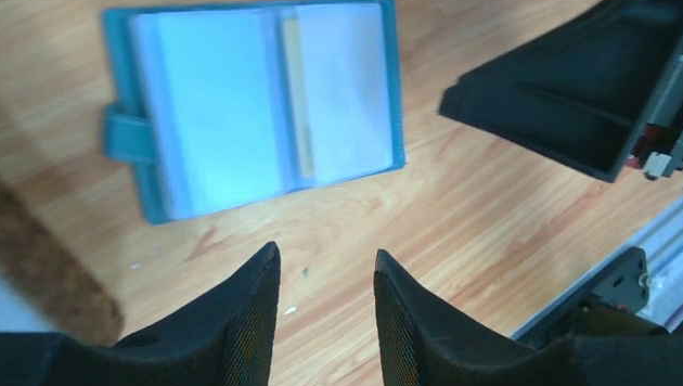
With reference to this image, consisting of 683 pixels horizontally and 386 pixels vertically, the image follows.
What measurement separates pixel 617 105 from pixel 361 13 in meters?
0.14

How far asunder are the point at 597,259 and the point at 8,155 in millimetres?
458

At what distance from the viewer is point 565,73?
0.20 meters

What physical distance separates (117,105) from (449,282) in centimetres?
25.2

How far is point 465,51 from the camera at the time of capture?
315 mm

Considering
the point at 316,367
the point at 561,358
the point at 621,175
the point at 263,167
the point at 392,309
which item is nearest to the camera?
the point at 561,358

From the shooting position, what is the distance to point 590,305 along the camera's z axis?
419 millimetres

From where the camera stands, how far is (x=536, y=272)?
1.299 ft

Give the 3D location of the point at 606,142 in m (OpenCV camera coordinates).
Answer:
(0.110, -0.021, 0.196)

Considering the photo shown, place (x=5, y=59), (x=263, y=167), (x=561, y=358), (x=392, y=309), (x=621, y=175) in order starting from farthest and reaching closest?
(x=621, y=175) → (x=263, y=167) → (x=5, y=59) → (x=392, y=309) → (x=561, y=358)

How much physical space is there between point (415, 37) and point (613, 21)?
0.13 m

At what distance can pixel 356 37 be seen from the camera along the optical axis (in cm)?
26.1

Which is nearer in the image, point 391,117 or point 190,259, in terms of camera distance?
point 190,259

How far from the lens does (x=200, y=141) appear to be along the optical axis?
8.80 inches

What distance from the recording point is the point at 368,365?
326 mm

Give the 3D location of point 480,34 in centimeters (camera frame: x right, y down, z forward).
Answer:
(9.4, -10.7, 31.9)

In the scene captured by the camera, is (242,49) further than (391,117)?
No

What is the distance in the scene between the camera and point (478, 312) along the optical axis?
371mm

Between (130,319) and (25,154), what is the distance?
9.7 centimetres

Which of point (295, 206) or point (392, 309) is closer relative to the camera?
point (392, 309)

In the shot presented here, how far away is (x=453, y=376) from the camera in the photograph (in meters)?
0.05

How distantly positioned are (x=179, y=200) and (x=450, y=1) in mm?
209

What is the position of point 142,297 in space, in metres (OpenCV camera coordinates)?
(-0.105, 0.055, 0.242)
